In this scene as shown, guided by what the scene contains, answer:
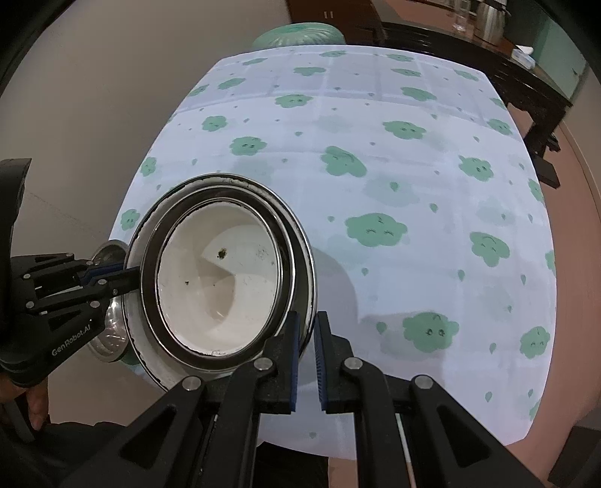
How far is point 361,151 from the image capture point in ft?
0.95

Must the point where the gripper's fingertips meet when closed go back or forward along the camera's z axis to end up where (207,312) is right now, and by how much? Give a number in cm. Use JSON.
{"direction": "forward", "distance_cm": 4.3}

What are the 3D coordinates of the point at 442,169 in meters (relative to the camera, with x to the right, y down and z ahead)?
(0.196, -0.125, 0.262)

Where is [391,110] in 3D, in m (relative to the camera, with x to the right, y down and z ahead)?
(0.148, -0.246, 0.306)

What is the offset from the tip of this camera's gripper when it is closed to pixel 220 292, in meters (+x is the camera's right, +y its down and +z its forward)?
(-0.069, -0.008, 0.051)

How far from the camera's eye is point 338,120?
0.32 meters

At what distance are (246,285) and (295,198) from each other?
151mm

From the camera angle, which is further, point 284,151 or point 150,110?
point 150,110

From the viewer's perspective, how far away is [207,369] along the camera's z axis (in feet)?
0.45

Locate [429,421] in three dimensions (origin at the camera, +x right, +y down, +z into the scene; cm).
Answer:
(3.6, 4.7, 4.6)

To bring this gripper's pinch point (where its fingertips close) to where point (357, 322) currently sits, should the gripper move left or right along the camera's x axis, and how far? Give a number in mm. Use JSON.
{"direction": "right", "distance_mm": 58}

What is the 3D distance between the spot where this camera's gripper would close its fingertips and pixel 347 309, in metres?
0.12

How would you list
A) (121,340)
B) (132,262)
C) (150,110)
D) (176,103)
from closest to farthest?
(132,262), (121,340), (150,110), (176,103)

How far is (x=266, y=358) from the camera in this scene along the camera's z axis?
7.8cm

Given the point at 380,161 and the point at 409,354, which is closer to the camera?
the point at 409,354

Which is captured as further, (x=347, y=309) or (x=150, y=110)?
(x=150, y=110)

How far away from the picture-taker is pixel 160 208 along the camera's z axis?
15.5 cm

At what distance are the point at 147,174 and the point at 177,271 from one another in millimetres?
343

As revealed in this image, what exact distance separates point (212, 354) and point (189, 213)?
106 mm

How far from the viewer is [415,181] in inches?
10.42

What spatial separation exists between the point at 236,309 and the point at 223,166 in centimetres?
24.9

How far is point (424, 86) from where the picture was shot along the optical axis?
1.035 feet

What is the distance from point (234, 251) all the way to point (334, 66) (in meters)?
0.47

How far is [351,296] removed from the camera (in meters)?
0.24

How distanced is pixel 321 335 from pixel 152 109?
3.041 ft

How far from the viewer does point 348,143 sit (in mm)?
299

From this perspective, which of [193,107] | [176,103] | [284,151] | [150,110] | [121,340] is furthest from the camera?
[176,103]
